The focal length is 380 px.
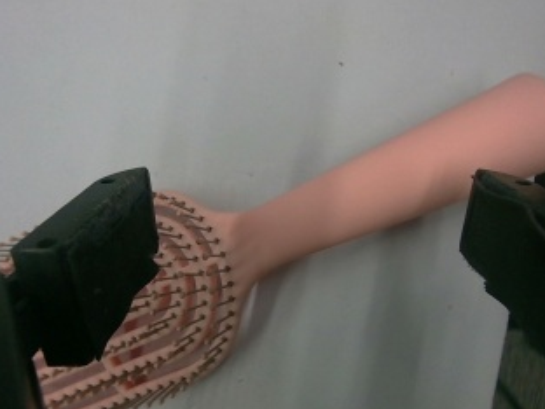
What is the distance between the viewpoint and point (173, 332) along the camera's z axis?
132mm

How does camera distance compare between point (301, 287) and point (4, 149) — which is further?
point (4, 149)

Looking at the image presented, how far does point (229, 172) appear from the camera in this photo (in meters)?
0.143

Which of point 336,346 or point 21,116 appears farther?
point 21,116

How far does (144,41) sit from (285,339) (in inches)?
5.11

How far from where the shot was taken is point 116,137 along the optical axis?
0.505 ft

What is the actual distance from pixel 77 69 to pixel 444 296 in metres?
0.169

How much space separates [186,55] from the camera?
150 millimetres

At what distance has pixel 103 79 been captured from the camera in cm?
15.7

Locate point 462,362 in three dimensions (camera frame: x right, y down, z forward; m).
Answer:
(0.065, 0.054, 0.126)

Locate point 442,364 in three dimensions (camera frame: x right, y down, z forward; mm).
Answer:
(58, 55, 127)

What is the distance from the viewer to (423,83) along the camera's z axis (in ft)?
0.431

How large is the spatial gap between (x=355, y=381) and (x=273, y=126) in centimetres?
9.6

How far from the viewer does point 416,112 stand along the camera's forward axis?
0.432 feet

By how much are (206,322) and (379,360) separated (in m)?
0.062

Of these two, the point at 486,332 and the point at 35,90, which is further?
the point at 35,90

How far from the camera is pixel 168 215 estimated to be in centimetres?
13.6
